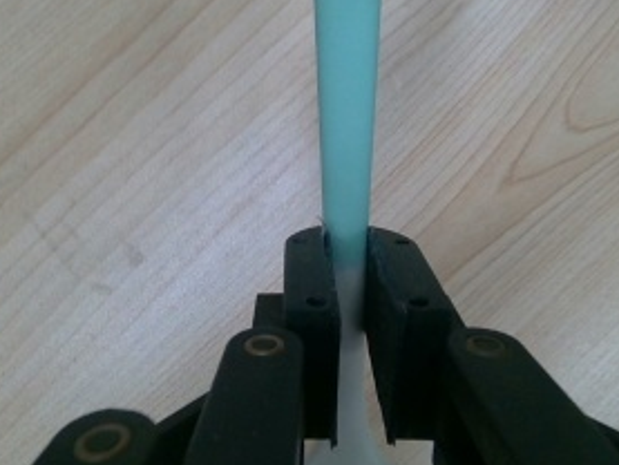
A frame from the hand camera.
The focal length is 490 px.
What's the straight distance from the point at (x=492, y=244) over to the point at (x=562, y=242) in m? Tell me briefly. Just about 0.024 metres.
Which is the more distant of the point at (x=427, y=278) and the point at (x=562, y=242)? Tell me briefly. The point at (x=562, y=242) is the more distant one.
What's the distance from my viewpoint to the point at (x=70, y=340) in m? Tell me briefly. Estimated at 0.169 metres.
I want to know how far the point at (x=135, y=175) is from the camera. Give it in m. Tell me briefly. I'd say 0.173 metres.
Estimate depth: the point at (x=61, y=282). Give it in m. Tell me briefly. Maybe 0.170 metres.
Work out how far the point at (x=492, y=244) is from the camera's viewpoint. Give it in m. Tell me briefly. Approximately 0.169 metres.
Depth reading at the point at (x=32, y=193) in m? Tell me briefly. Its depth is about 0.172 metres.
